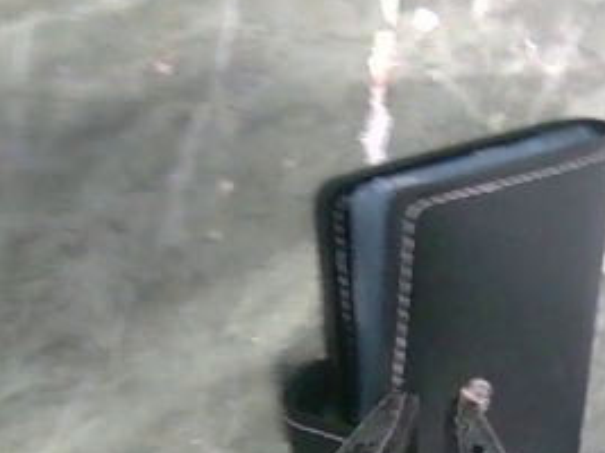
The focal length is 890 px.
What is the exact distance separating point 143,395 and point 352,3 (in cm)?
8.5

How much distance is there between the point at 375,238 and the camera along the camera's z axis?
16.7cm

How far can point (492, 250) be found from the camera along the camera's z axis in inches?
6.93

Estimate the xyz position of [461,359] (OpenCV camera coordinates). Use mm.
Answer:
(33, 28, 182)

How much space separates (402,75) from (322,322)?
0.180 feet

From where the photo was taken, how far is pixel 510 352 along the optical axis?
0.19 meters

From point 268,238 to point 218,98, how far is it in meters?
0.03

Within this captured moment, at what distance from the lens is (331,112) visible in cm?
17.7

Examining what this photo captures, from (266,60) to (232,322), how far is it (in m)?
0.05

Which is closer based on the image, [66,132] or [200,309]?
[66,132]

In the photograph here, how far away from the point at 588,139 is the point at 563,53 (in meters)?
0.02

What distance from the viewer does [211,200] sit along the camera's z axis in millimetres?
171

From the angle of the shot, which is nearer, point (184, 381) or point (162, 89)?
point (162, 89)

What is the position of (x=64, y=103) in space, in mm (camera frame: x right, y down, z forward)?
(-37, -19, 153)

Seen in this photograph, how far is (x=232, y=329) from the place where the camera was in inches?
7.21

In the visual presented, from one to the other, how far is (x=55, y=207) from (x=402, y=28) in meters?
0.07

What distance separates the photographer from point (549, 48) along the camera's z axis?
19.9 centimetres

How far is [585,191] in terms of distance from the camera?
0.19m

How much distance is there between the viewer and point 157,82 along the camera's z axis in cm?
15.9

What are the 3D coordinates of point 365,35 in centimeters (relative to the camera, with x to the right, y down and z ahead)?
(1.3, -3.7, 17.5)

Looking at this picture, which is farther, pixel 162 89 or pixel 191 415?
pixel 191 415
